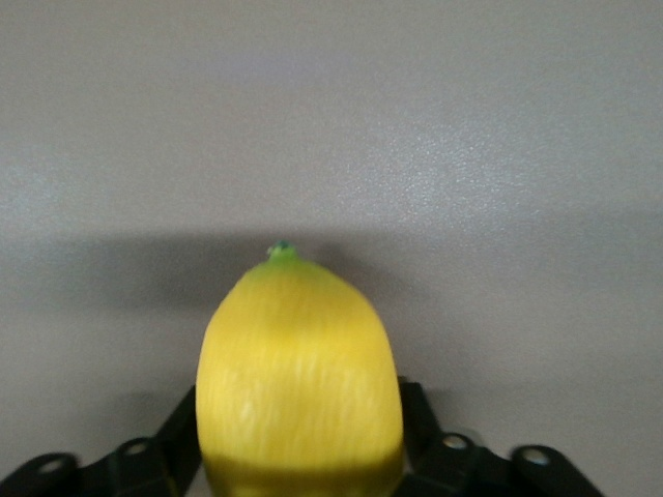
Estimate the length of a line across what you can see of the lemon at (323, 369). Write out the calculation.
Real size ≈ 5.5 cm
Edges: (198, 369), (395, 369)
Size in the image = 395 − 198 = 197 px
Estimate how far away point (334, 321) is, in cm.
11.0
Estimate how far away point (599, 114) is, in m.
0.142
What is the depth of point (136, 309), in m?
0.151
